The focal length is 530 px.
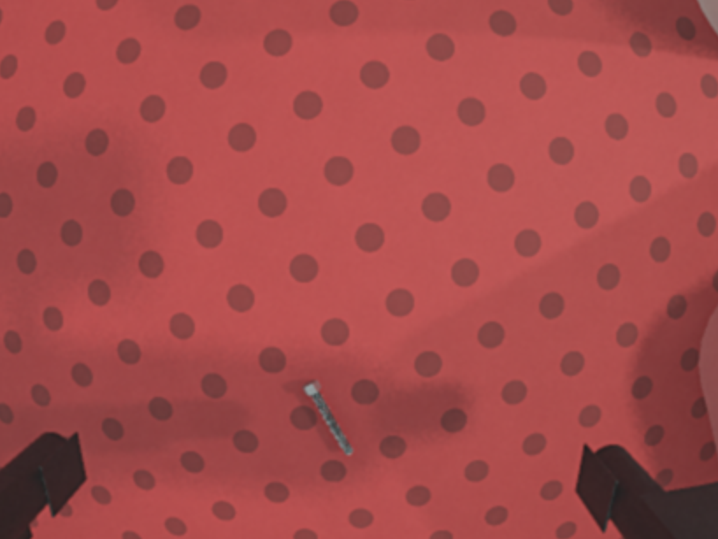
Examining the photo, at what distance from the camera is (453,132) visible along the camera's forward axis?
0.483ft

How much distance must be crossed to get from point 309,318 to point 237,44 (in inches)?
3.27

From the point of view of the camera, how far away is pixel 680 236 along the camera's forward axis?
0.497 ft

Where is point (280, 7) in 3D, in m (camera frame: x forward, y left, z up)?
(0.141, 0.023, 0.076)

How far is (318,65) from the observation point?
0.473 ft

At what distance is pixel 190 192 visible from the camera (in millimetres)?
149

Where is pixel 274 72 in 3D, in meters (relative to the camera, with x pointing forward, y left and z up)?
(0.144, 0.024, 0.056)

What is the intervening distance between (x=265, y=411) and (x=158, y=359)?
0.04m

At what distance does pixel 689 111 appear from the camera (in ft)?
0.48

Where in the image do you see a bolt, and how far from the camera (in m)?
[327,415], 0.156 m

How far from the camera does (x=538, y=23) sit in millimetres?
142

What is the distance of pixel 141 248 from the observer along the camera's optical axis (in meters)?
0.15

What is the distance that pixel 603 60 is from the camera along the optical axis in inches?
5.65
